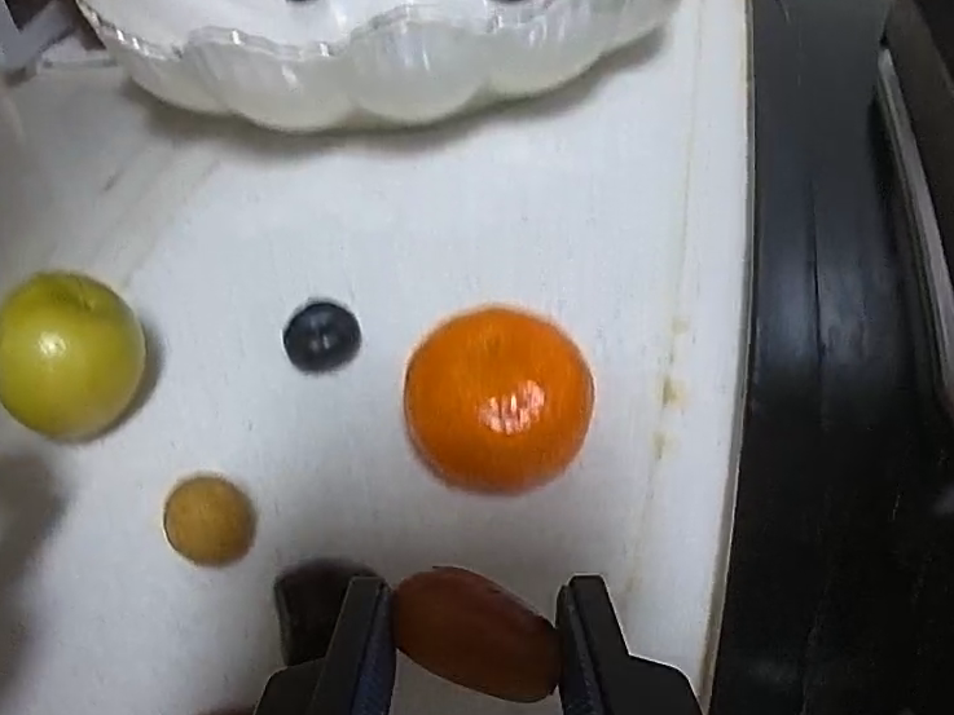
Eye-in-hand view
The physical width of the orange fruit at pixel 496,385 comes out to 4.3 cm.
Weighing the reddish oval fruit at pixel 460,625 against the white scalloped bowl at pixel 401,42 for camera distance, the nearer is the reddish oval fruit.
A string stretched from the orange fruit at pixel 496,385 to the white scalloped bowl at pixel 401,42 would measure 11.6 cm.
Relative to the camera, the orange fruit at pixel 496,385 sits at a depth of 17.5 cm.
